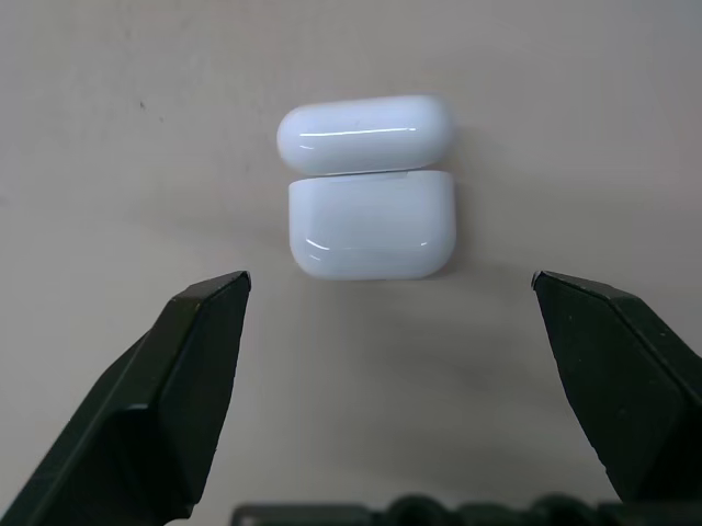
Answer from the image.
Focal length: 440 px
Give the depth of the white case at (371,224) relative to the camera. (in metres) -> 0.121 m
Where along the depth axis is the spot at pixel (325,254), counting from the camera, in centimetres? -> 12.1 cm
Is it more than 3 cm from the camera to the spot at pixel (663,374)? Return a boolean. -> True
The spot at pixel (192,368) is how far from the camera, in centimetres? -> 6.7 cm
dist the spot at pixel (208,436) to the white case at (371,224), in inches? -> 2.7 in
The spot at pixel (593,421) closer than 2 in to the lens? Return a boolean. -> False
